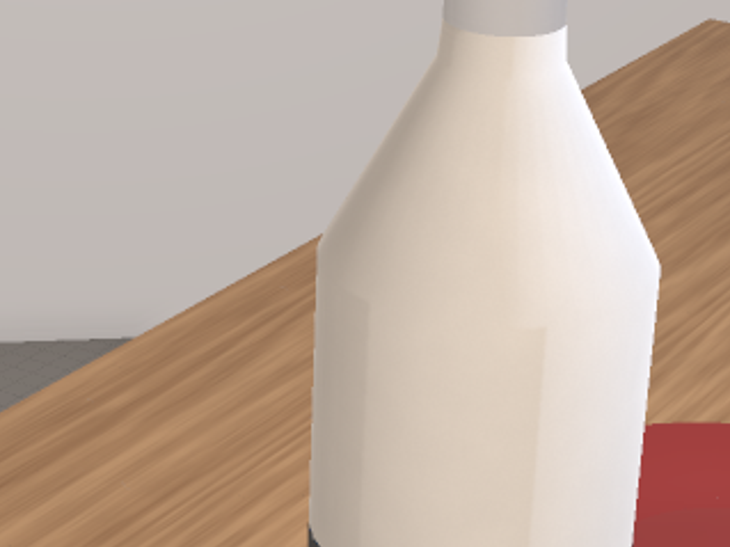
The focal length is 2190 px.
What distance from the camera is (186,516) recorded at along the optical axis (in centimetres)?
90.3

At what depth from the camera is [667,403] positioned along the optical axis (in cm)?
101.8

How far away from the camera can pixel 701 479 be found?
92.6 centimetres

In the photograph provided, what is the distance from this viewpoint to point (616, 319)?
20.96 inches

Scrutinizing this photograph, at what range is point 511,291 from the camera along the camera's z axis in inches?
20.52

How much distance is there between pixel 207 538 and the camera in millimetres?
886

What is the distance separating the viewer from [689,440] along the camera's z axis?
937 millimetres
